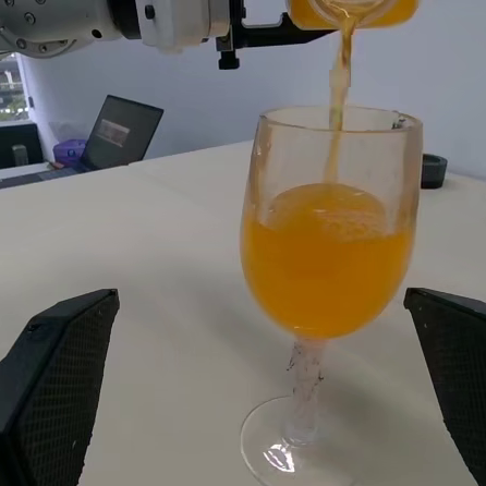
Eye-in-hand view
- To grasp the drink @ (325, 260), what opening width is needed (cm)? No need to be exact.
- 7 centimeters
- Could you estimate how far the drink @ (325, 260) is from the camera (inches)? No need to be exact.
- 6 inches
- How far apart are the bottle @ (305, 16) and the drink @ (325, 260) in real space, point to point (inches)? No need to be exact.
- 4 inches
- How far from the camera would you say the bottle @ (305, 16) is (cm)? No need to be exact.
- 18 centimeters
